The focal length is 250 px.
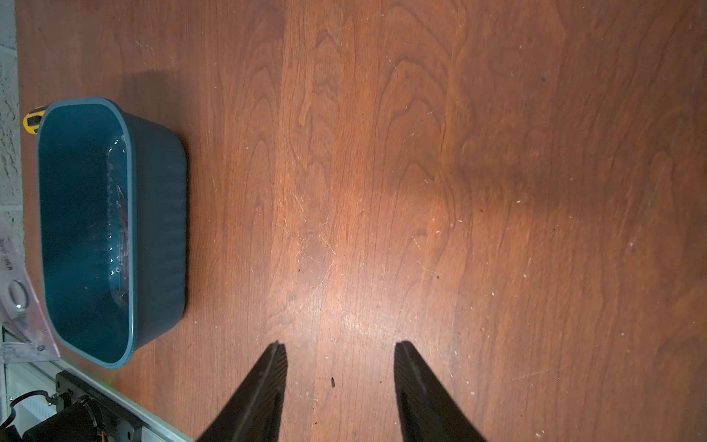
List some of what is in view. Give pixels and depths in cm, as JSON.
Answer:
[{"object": "box", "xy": [160, 229], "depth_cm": 24.2}]

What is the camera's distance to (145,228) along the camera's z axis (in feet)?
0.739

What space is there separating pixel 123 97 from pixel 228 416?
392mm

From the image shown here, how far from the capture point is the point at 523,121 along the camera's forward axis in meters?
0.166

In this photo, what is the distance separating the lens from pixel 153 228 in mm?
234

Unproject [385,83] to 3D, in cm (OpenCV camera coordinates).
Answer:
(3.2, -9.9, 19.5)

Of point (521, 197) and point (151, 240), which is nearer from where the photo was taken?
point (521, 197)

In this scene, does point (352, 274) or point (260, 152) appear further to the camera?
point (260, 152)

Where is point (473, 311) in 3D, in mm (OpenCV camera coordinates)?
(96, 64, 184)

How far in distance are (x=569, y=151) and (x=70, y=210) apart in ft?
1.611

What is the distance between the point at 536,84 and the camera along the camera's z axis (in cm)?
16.2

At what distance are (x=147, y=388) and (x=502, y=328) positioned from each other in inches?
16.62

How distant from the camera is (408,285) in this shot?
7.83 inches

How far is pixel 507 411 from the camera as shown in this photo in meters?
0.180

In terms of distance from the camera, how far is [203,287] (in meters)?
0.277

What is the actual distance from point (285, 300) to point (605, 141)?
0.263m

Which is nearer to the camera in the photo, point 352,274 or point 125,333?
point 352,274

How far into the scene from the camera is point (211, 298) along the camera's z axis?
0.275 m
